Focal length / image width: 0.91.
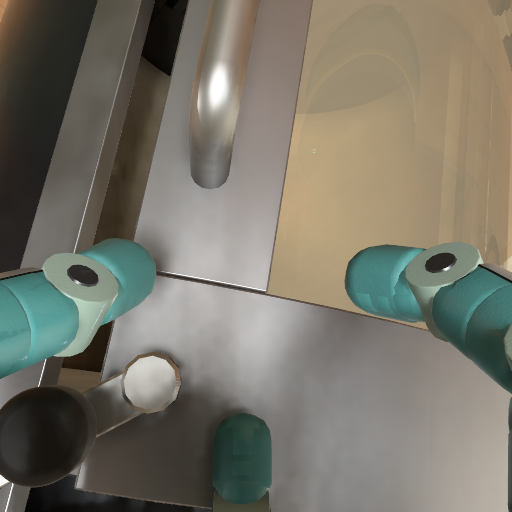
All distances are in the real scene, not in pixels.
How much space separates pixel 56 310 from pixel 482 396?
0.580ft

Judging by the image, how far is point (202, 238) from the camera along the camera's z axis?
16.4 centimetres

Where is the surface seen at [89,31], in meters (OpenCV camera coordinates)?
(-0.097, -0.130, 0.274)

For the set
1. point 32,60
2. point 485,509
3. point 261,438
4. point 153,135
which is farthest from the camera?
point 153,135

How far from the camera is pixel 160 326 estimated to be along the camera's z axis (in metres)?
0.156

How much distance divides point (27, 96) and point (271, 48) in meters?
0.172

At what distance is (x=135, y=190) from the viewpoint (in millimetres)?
658

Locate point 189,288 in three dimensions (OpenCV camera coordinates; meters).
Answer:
(-0.023, 0.011, 0.160)

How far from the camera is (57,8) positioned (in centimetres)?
29.6

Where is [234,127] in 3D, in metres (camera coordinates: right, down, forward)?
(-0.006, -0.037, 0.136)

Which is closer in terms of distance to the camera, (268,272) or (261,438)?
(261,438)

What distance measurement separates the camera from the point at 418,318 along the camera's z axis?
108 mm

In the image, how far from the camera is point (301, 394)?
160 millimetres

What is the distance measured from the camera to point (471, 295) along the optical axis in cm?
8.9

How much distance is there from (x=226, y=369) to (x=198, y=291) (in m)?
0.028

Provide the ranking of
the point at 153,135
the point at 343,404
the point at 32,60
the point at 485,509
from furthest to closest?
the point at 153,135
the point at 32,60
the point at 485,509
the point at 343,404

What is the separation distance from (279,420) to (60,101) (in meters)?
0.216

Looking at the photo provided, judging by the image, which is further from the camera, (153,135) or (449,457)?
(153,135)

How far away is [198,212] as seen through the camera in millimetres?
166

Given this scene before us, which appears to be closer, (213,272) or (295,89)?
(213,272)

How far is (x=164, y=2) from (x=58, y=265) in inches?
22.26

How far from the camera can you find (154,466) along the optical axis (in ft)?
0.479

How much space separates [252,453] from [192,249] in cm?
6.8
